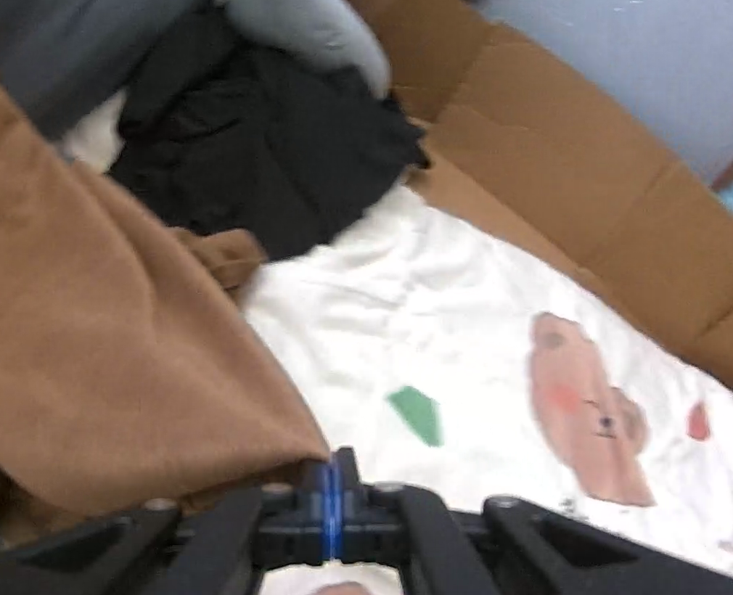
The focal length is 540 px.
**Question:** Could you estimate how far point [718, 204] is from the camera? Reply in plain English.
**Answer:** Relative to the camera, point [718, 204] sits at a depth of 59.8 centimeters.

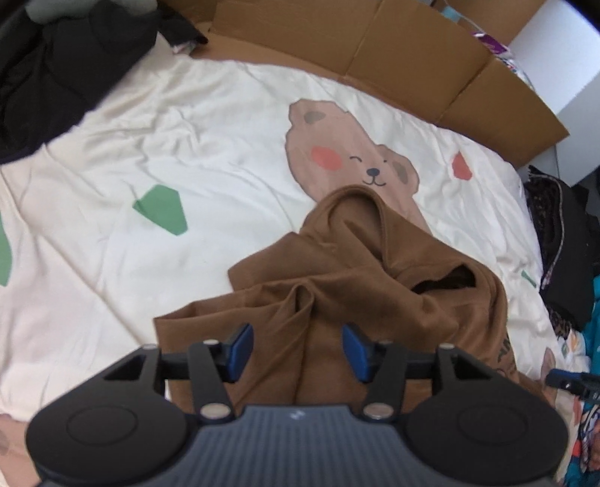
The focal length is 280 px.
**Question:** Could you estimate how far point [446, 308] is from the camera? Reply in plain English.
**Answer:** Relative to the camera, point [446, 308] sits at a depth of 21.3 centimeters.

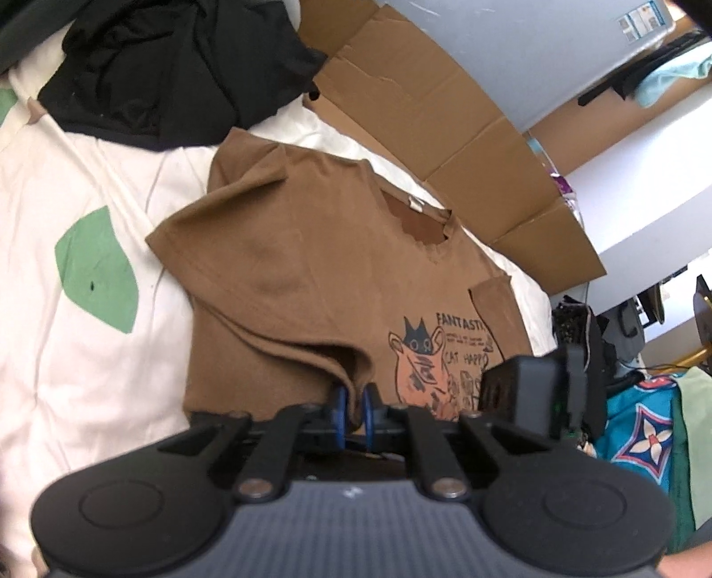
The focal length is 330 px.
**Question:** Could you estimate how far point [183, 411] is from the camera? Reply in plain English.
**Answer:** Relative to the camera, point [183, 411] sits at a depth of 15.5 centimeters.

